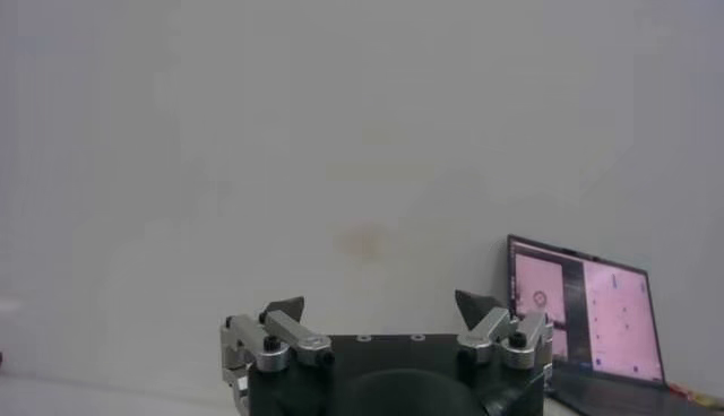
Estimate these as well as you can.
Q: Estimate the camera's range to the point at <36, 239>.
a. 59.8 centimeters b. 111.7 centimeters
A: a. 59.8 centimeters
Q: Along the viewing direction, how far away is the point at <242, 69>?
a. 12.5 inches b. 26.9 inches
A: b. 26.9 inches
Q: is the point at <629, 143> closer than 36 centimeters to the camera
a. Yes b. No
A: b. No
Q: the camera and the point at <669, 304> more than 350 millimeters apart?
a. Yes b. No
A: a. Yes
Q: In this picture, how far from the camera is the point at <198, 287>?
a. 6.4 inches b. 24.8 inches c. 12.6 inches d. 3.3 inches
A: b. 24.8 inches
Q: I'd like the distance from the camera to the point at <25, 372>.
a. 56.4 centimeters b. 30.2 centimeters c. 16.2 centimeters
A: a. 56.4 centimeters
